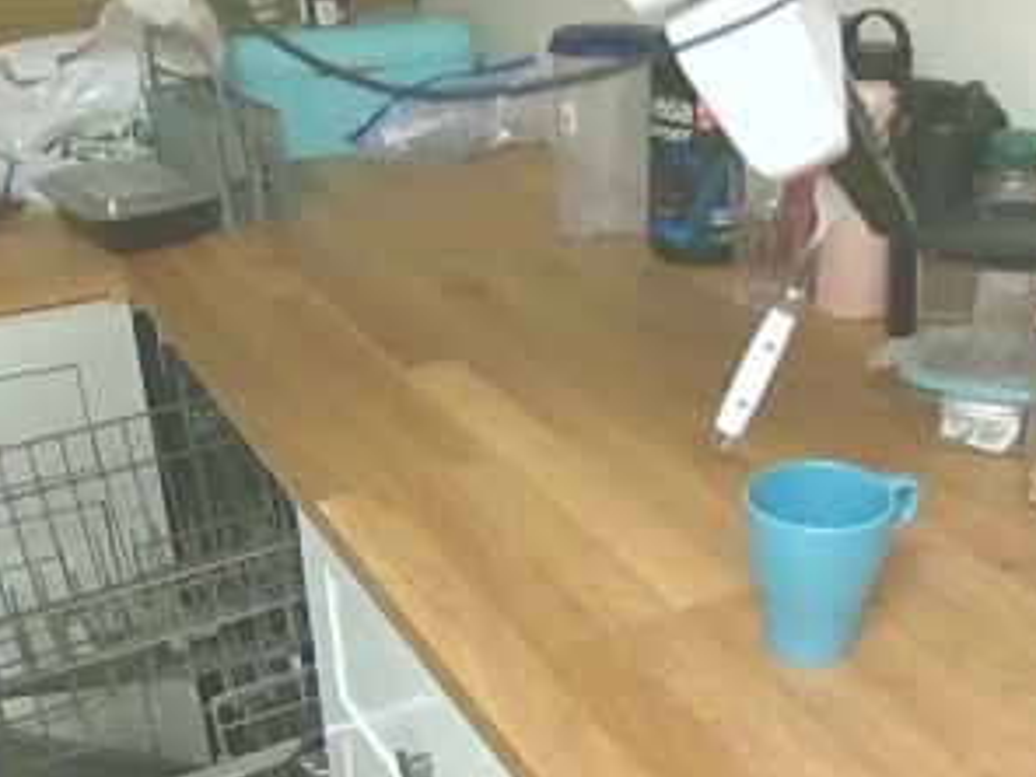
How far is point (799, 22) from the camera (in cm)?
53.3
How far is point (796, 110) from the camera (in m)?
0.52
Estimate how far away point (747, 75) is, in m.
0.51
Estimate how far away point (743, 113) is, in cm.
52.1
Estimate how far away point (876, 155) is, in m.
0.62
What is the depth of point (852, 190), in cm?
63.9
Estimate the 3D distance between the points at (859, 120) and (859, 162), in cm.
2.2
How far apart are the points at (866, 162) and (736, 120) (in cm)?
12.5
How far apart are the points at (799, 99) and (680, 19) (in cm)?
5.3
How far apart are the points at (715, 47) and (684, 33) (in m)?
0.01
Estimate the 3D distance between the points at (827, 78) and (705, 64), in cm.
10.2
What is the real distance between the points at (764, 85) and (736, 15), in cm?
2.8
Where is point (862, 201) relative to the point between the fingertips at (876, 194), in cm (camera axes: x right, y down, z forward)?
-0.8, 0.5, -0.6
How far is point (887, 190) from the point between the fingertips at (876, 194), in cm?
1.2
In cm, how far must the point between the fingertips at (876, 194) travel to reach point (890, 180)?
1.7
